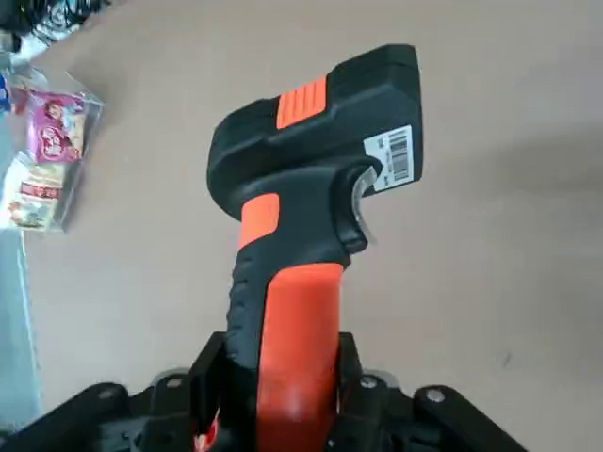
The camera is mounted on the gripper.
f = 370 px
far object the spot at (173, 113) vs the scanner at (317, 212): The spot at (173, 113)
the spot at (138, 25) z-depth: 0.690 metres
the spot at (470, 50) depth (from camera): 0.423 metres
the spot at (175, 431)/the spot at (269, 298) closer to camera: The spot at (175, 431)
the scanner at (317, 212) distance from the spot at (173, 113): 0.600 metres
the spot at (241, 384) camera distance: 0.126 metres
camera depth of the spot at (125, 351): 0.742 metres
